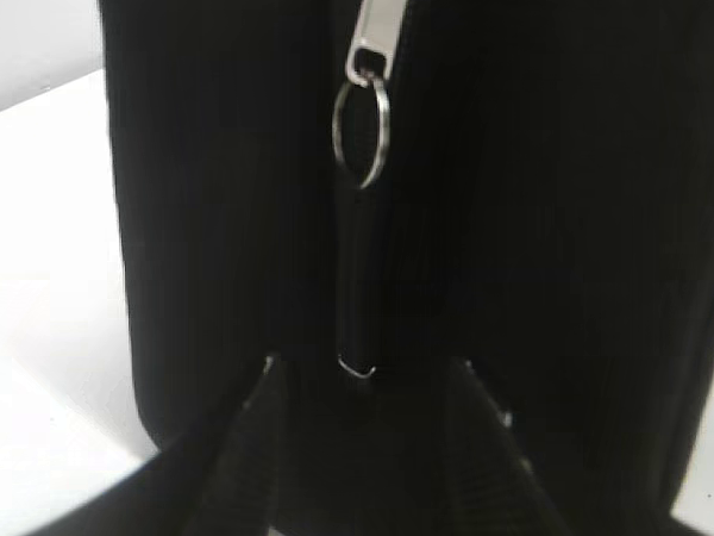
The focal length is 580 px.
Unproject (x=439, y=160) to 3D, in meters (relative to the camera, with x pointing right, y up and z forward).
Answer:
(0.017, 0.023, 0.122)

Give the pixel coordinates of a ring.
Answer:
(363, 130)

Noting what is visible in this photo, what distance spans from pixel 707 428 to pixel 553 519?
0.586ft

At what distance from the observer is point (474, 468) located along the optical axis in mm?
99

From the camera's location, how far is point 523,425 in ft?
0.296

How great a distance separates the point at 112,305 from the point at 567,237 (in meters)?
0.195

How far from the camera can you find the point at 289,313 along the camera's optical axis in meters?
0.154

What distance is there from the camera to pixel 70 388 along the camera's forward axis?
0.704 feet

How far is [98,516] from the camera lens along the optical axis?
6.8cm

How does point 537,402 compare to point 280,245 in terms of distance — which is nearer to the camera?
point 537,402

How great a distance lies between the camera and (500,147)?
116mm

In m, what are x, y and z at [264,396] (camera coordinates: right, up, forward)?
(-0.016, -0.022, 0.100)

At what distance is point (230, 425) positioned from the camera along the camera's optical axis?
8.9 centimetres

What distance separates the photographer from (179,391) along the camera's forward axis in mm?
176

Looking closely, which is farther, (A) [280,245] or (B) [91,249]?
(B) [91,249]

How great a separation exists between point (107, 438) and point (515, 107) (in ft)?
0.553

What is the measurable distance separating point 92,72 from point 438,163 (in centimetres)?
40.1

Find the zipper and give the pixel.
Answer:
[377,29]

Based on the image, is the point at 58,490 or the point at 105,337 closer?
the point at 58,490
